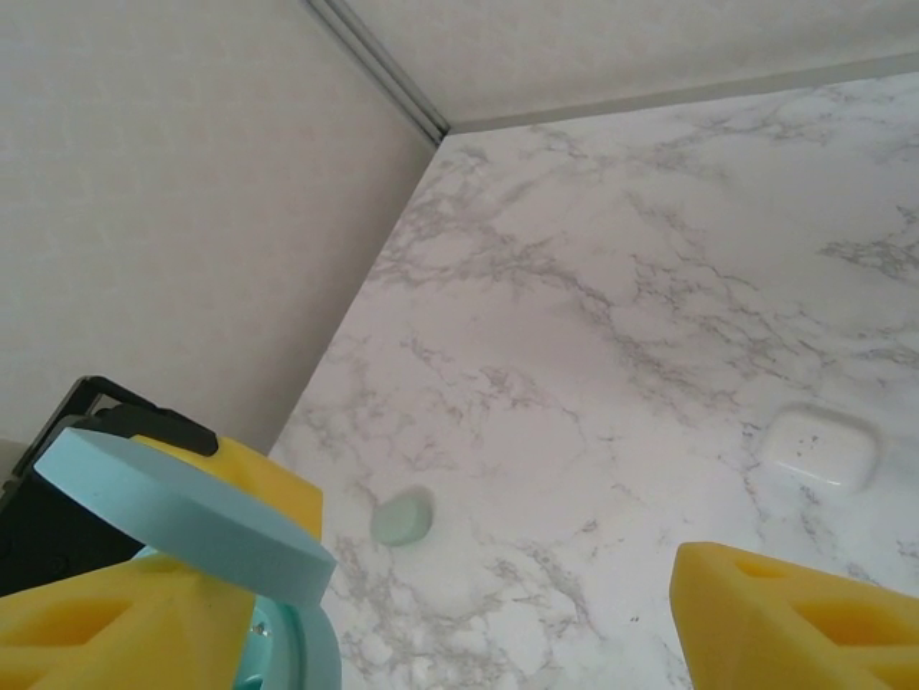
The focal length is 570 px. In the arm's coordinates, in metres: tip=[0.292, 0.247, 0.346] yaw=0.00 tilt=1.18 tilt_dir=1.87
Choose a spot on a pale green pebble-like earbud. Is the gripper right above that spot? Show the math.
Pale green pebble-like earbud: pixel (399, 523)
Spot straight below the gripper: below the image
Gap right in the image ≈ -0.293 m
Gap up in the image ≈ 0.151 m
Image right, in the arm's axes = (cos(yaw), sin(yaw)) = (cos(0.00), sin(0.00)) = (1.000, 0.000)
Image up, in the arm's axes = (-sin(yaw), cos(yaw)) = (0.000, 1.000)
Move = gap right · image right + gap up · image up = -0.293 · (1.000, 0.000) + 0.151 · (0.000, 1.000) = (-0.293, 0.151) m
Goal = tip + move = (0.292, 0.247) + (-0.293, 0.151) = (-0.001, 0.398) m
Distance to move = √((-0.293)² + 0.151²) = 0.330 m
Lined up (within 0.02 m)? 0.330 ≥ 0.02, so no
